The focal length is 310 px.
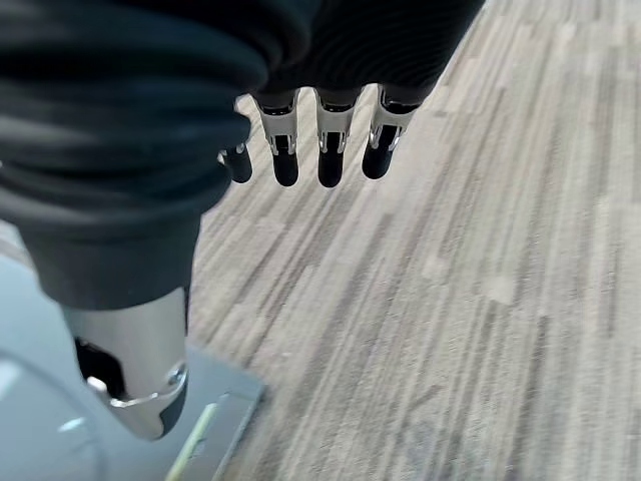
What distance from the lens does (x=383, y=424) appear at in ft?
1.43

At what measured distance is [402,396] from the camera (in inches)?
17.71

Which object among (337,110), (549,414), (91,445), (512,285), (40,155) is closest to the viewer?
(40,155)

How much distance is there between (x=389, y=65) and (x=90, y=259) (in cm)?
8.4

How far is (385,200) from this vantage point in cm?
65.3

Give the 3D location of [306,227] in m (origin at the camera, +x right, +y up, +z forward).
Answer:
(0.006, 0.060, 0.669)

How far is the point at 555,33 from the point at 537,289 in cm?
74.3

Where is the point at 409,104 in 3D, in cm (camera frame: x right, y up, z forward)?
(3.9, 5.6, 11.7)

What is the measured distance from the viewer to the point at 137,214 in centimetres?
5.2

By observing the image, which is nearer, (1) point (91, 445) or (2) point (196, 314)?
(1) point (91, 445)

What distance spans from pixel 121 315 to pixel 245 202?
0.72 metres

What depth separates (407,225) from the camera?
605 mm

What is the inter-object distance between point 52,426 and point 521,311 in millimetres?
567

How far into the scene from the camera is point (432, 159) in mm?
679

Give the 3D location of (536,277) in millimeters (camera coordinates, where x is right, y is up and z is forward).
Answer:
(360, -33, 489)

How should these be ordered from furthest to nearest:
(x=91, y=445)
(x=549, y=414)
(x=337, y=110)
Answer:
(x=549, y=414)
(x=91, y=445)
(x=337, y=110)

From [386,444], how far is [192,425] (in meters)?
0.25

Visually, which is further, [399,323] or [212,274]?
[212,274]

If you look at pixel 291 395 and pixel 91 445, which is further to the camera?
pixel 291 395

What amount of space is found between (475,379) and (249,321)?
1.211 ft

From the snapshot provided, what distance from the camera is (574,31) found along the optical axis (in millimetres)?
773

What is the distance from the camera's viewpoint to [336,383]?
18.98 inches

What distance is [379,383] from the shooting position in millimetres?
466
